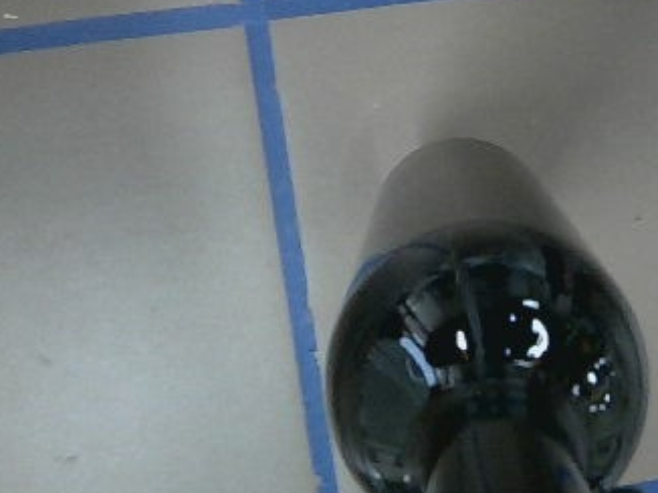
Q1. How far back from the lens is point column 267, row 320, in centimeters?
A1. 41

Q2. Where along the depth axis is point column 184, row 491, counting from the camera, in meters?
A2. 0.43

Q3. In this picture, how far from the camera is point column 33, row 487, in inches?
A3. 17

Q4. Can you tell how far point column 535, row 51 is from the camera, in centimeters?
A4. 38

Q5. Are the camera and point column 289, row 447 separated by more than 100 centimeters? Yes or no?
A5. no

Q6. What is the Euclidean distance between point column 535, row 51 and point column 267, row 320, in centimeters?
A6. 16

